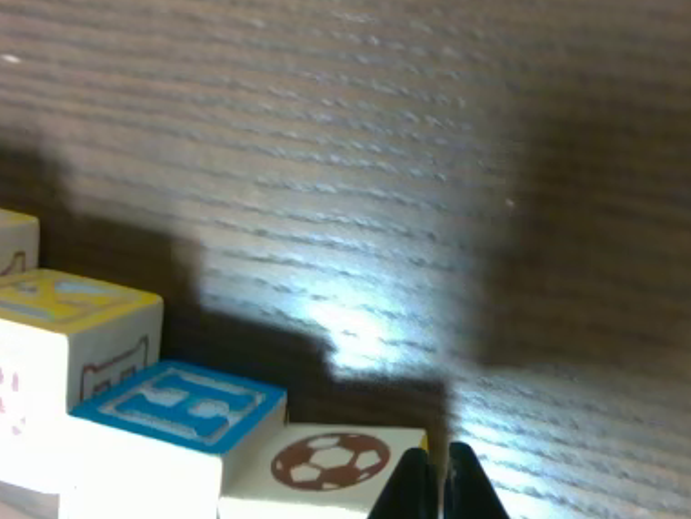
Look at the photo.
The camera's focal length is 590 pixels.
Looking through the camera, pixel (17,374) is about eleven centimetres away.
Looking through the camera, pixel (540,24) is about ten centimetres away.
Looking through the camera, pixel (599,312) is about ten centimetres away.
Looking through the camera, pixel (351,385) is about twelve centimetres away.
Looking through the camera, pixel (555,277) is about eleven centimetres away.
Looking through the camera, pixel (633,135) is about ten centimetres away.
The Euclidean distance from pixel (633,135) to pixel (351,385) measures seven centimetres.
